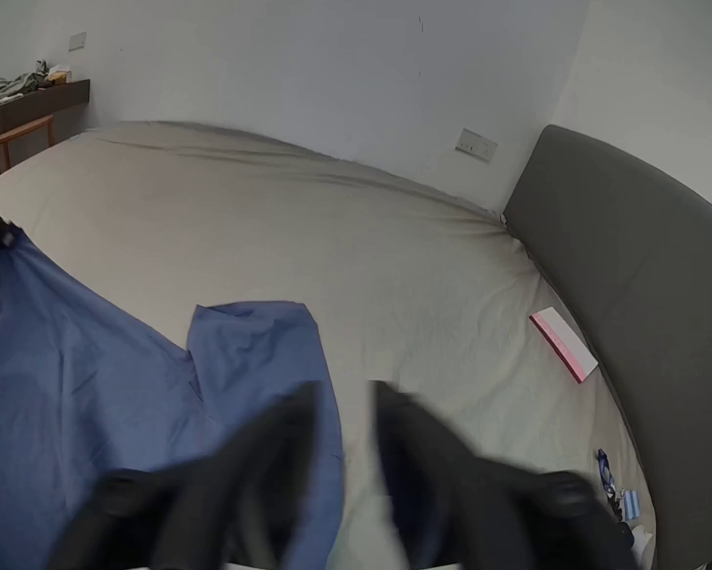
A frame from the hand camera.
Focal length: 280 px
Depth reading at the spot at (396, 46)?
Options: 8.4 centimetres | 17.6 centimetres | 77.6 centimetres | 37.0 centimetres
77.6 centimetres

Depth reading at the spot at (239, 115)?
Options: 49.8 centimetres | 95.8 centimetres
95.8 centimetres

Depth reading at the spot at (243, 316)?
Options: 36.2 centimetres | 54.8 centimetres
36.2 centimetres

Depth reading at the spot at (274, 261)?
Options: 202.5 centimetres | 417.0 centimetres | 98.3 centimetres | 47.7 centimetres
47.7 centimetres

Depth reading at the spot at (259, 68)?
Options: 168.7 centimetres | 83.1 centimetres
83.1 centimetres

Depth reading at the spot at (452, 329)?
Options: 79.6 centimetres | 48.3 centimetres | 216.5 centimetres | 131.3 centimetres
48.3 centimetres

